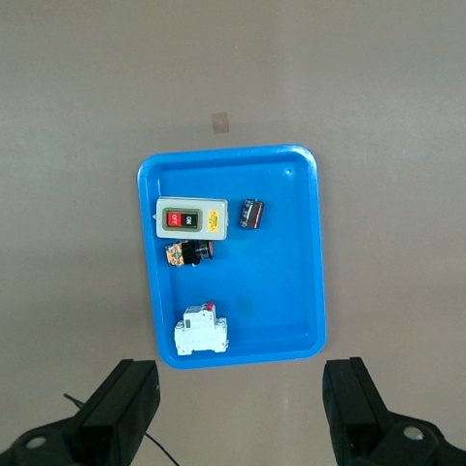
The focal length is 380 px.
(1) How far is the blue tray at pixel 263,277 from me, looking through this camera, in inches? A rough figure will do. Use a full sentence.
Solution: The estimated depth of the blue tray at pixel 263,277 from the camera is 24 in.
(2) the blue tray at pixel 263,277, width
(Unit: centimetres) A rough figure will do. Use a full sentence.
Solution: In reality, the blue tray at pixel 263,277 is 26 cm wide.
